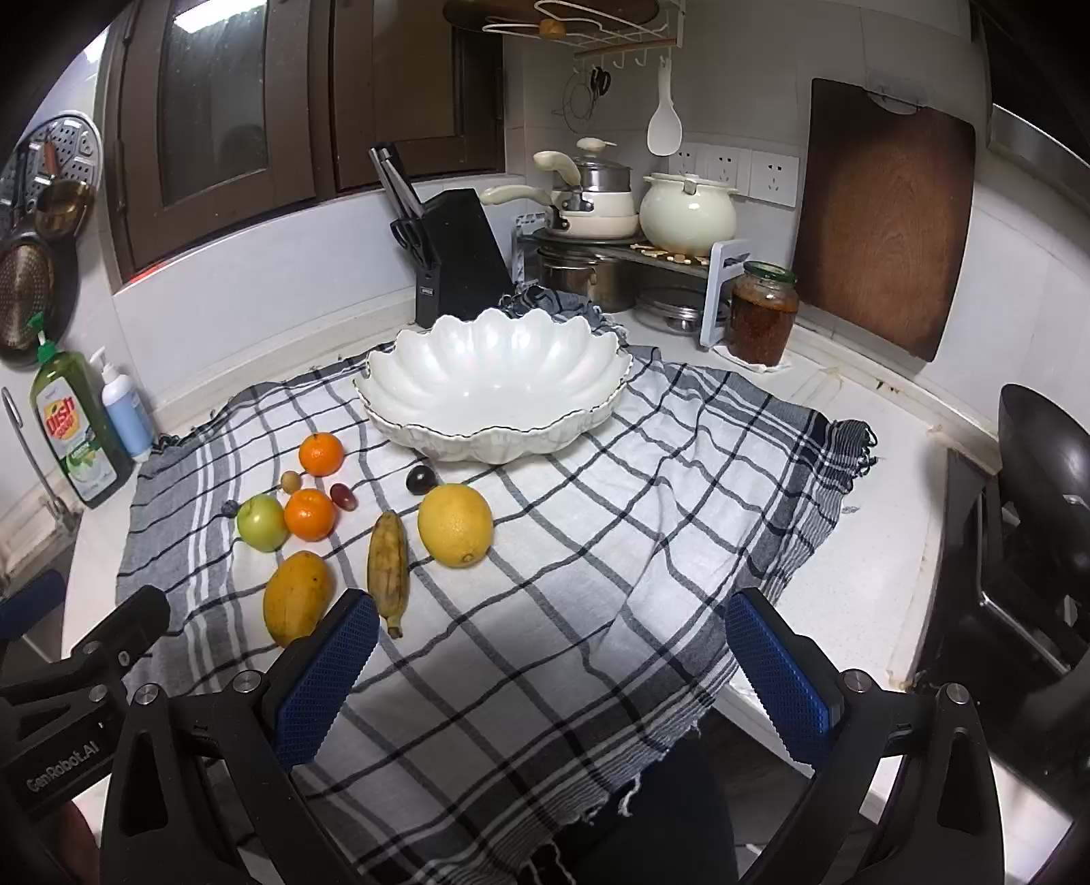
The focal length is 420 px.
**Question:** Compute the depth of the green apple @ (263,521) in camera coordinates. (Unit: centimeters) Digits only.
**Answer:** 29.0

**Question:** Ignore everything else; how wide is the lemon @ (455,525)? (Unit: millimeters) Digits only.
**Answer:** 55

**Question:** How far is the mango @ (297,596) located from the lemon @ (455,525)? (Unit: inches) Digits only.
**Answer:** 5.0

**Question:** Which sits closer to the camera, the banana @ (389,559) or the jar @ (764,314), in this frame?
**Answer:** banana

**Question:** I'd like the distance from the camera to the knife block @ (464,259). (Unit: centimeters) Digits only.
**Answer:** 60.6

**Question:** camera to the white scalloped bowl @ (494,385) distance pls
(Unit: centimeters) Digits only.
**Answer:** 50.4

